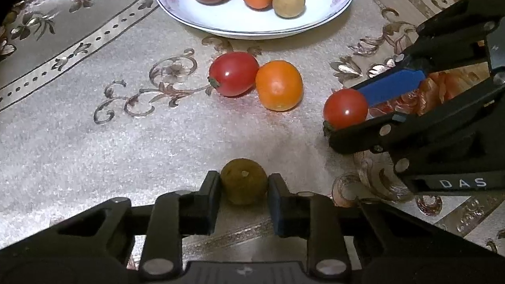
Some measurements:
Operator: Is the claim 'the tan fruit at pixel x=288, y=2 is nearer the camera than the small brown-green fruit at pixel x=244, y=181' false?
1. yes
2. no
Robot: 1.
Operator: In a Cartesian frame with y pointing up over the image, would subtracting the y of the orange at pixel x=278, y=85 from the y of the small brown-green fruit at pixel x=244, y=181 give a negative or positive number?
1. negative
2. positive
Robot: 1.
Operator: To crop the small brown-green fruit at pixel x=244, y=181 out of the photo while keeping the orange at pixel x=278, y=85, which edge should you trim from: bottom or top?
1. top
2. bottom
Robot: 2.
